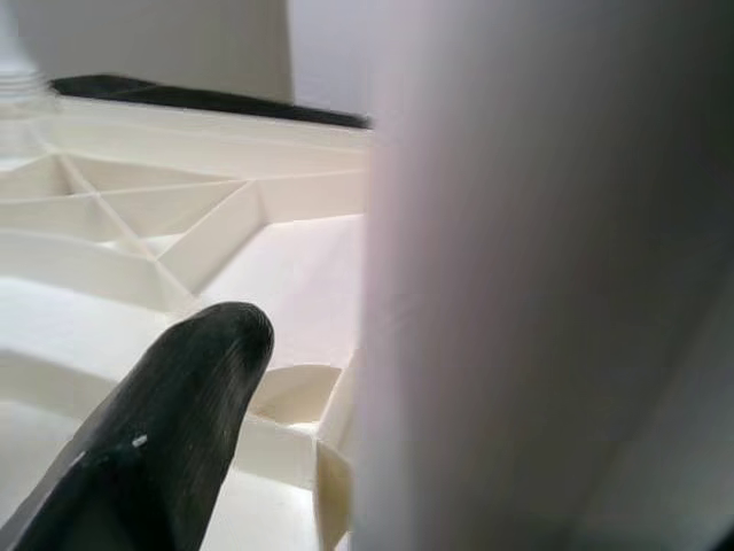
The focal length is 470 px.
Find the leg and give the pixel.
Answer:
(515, 287)

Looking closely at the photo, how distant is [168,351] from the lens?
84 millimetres

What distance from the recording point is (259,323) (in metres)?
0.099

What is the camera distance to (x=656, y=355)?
10.3cm

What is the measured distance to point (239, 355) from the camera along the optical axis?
0.079m

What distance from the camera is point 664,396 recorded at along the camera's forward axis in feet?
0.350

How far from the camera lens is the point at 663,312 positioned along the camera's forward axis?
102 millimetres

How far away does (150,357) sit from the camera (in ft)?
0.277

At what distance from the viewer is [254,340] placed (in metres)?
0.093
